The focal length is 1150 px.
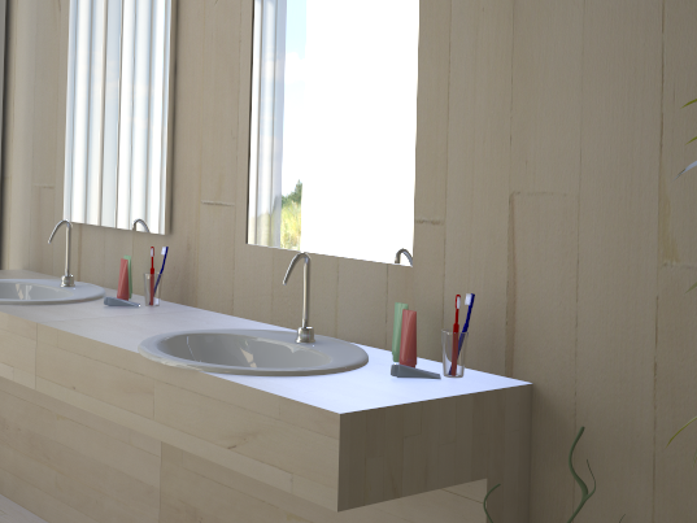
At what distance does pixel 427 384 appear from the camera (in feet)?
7.87

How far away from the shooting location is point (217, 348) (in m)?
2.87

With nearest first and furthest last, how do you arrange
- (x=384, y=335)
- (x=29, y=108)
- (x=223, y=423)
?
(x=223, y=423)
(x=384, y=335)
(x=29, y=108)

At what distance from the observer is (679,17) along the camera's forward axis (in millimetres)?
2150

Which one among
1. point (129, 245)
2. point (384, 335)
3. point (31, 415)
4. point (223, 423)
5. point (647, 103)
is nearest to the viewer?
point (647, 103)

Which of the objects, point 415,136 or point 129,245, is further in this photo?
point 129,245

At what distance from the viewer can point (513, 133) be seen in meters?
2.46

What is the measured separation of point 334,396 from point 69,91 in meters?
2.07

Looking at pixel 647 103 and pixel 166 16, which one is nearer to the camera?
pixel 647 103

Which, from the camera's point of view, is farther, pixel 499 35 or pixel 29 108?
pixel 29 108

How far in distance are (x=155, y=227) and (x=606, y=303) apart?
1.63m

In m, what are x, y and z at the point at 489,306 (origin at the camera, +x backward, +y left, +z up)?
(-2.54, -0.30, -0.10)

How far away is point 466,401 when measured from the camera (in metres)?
2.33

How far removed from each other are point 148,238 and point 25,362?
2.17ft

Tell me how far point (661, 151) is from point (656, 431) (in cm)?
53

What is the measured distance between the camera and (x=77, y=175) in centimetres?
386

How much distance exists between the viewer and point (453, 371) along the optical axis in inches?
97.6

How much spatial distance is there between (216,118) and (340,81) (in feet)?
1.79

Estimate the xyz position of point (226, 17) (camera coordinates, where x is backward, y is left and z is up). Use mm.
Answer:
(-3223, 348, 696)

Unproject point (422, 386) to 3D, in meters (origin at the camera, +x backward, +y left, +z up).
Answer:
(-2.38, -0.15, -0.25)

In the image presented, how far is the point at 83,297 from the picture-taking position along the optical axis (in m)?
3.43

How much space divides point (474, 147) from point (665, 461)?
0.76 meters

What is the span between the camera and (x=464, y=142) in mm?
2567
